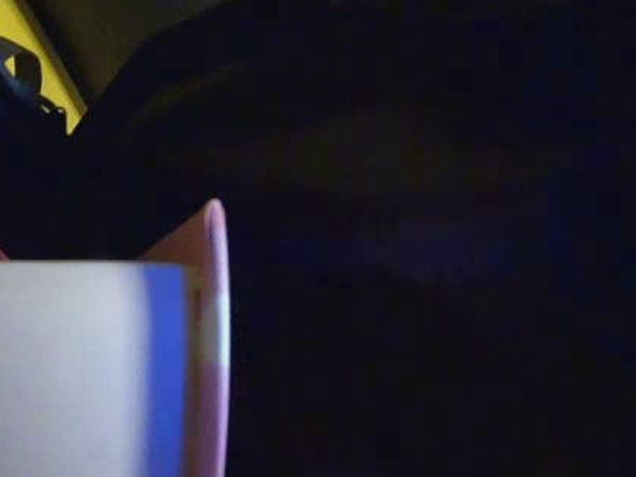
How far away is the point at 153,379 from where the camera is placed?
0.05 meters

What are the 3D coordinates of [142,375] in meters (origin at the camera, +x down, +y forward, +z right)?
(0.018, 0.050, -0.019)

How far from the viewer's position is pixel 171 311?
0.173 ft

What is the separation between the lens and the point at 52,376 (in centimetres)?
4.5

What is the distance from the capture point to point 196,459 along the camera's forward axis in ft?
0.17

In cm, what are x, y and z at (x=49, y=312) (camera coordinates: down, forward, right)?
(0.9, 4.6, -2.8)

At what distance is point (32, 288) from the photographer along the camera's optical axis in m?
0.04

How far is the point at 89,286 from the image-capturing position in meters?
0.05

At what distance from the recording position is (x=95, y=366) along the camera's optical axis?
48 millimetres

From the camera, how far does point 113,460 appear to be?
0.155 feet

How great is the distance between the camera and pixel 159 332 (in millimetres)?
52

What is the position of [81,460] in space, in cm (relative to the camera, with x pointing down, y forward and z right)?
(2.9, 4.5, -2.4)
